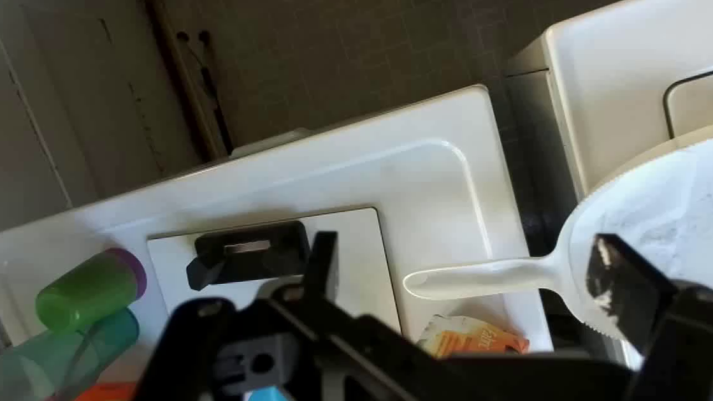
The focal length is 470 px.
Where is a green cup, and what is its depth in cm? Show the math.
Location: (90, 290)
Endpoints: (76, 265), (103, 317)
Apparent span = sqrt((103 - 76)^2 + (317 - 265)^2) = 59 px
Physical span ≈ 7.0 cm
Distance from the camera = focal length * physical span / apparent span = 470 * 7.0 / 59 = 55.8 cm
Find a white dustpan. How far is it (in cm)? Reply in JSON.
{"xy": [491, 278], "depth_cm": 43.1}
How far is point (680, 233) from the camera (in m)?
0.442
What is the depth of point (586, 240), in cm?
41.5
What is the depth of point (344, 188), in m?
0.513
